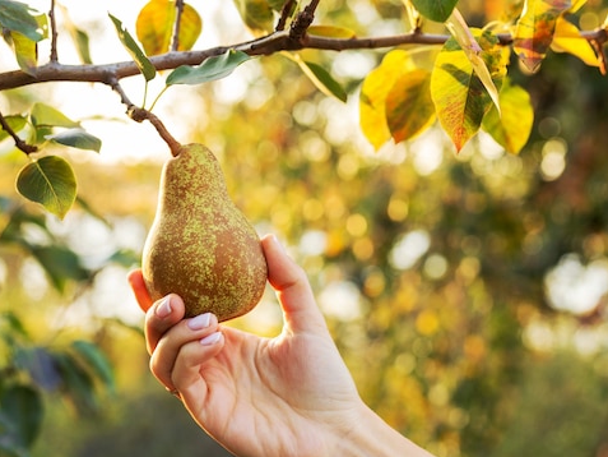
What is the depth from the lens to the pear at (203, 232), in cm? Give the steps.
Edges: (193, 142), (193, 317)
Real size across the view ≈ 13.9 cm
Size in pixels = 317 − 142 = 175 px
Focal length ≈ 940 px
Distance = focal length × real size / size in pixels = 940 × 13.9 / 175 = 74.7 cm
